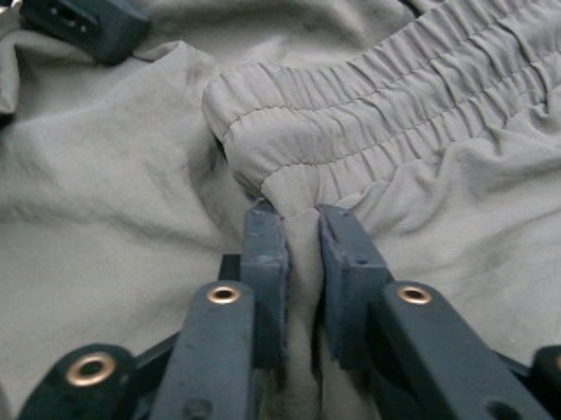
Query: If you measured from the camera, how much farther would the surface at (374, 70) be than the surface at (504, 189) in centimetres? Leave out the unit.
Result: 3.3
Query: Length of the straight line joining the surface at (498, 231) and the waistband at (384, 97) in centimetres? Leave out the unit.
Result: 6.3
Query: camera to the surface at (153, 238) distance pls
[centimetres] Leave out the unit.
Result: 9.7
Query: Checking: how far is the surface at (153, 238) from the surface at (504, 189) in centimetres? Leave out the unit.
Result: 10.6
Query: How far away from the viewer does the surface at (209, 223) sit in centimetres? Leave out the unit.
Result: 10.0
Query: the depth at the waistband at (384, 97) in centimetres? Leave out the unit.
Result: 14.4
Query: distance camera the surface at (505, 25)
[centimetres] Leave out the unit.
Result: 16.6
